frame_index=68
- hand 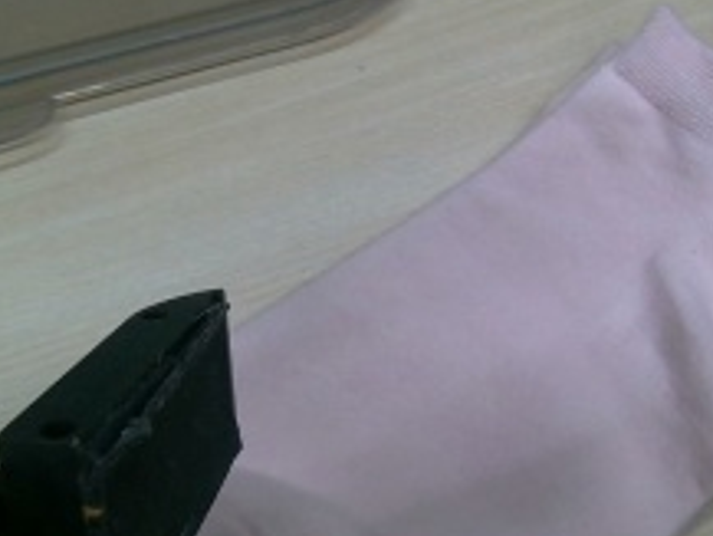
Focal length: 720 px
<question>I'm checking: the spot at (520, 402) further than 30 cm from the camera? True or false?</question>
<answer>false</answer>
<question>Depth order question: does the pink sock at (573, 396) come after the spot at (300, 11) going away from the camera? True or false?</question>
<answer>false</answer>
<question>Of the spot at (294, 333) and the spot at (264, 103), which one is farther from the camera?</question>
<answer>the spot at (264, 103)</answer>
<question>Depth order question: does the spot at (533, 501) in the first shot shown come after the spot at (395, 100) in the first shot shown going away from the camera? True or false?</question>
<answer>false</answer>
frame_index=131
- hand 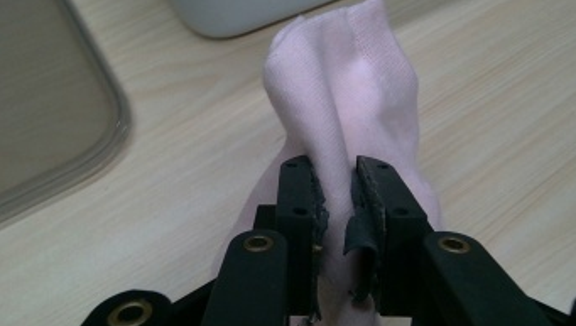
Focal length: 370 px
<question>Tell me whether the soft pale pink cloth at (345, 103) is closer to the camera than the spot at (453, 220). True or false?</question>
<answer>true</answer>
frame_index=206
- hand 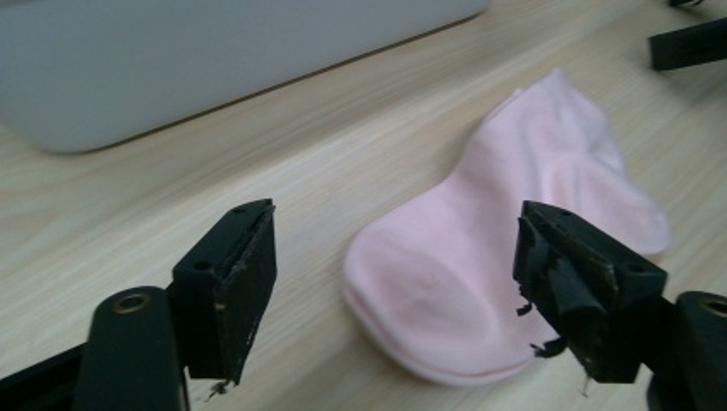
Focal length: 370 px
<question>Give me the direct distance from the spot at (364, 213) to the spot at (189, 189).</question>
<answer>8.2 cm</answer>
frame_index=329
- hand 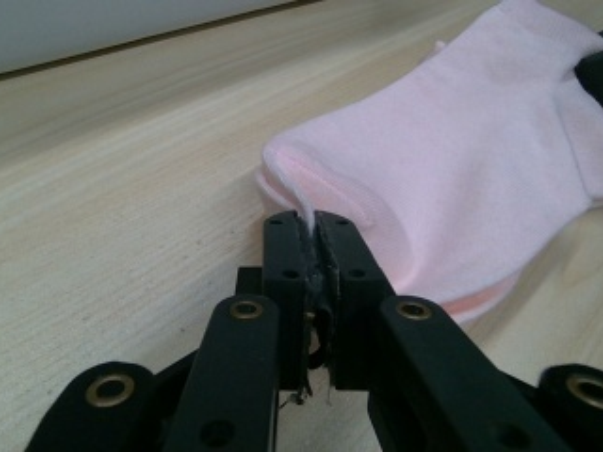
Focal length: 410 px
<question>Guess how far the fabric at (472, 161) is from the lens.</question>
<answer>14.5 cm</answer>
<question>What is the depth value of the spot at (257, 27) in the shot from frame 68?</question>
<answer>17.6 cm</answer>
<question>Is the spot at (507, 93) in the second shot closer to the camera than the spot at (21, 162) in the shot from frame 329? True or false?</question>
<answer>false</answer>
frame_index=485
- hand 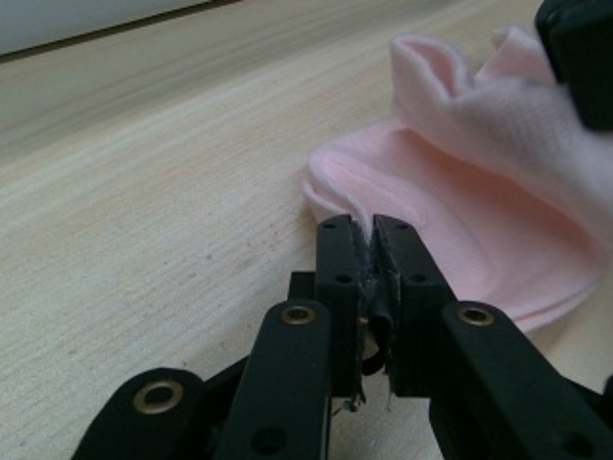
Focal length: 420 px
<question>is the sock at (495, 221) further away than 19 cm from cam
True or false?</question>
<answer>false</answer>
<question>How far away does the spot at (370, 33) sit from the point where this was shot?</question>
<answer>18.3 cm</answer>
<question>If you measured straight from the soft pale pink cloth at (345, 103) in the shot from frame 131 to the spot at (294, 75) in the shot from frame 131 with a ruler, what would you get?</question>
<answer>2.6 cm</answer>
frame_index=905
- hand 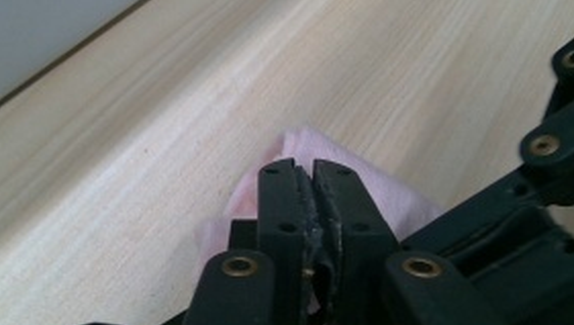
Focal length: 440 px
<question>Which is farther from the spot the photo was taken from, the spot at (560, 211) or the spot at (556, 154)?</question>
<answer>the spot at (560, 211)</answer>
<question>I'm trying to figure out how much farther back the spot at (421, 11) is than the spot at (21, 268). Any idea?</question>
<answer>7.1 cm</answer>
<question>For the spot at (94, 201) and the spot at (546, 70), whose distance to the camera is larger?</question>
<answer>the spot at (546, 70)</answer>
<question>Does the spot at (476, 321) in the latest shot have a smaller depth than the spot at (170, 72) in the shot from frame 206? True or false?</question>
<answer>true</answer>
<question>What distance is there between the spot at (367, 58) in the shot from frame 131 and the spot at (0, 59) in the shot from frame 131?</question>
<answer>23.2 cm</answer>
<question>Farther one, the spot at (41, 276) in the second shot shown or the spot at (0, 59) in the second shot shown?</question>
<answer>the spot at (0, 59) in the second shot shown</answer>
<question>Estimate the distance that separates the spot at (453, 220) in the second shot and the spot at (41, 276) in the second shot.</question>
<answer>19.8 cm</answer>
